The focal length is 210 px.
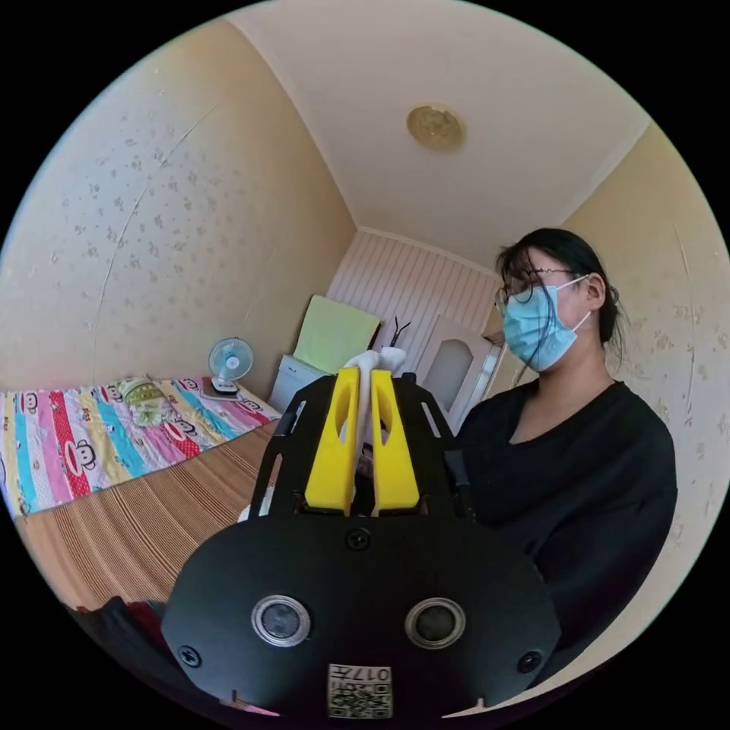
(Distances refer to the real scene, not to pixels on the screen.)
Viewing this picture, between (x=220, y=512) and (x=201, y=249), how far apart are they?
5.148 ft

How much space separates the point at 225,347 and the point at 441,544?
5.809ft

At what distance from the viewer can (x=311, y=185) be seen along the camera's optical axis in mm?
1498

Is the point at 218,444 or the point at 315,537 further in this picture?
the point at 218,444

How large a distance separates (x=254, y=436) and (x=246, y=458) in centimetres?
21.6

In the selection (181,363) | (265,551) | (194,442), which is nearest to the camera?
(265,551)

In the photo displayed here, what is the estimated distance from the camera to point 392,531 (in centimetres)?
4.7

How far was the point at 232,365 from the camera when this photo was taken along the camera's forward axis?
4.868 ft

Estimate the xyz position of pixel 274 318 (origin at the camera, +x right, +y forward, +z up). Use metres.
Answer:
(-0.997, 2.082, 0.559)

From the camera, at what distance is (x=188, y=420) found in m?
1.053

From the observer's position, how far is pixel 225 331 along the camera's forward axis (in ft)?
5.226

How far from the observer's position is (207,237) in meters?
1.031

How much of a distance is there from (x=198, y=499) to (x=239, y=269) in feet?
5.274

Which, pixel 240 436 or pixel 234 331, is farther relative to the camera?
pixel 234 331

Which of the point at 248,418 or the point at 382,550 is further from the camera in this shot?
the point at 248,418

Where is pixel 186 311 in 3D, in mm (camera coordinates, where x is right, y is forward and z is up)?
(-1314, 1172, 433)

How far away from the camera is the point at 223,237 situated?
113.9cm

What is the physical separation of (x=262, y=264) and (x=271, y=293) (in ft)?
1.083

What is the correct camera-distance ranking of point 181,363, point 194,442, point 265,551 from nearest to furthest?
point 265,551
point 194,442
point 181,363

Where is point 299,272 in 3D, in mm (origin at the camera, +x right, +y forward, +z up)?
(-739, 2084, 1059)

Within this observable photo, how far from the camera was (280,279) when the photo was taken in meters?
1.897

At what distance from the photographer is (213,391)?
1.462m

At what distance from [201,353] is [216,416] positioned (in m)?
0.597
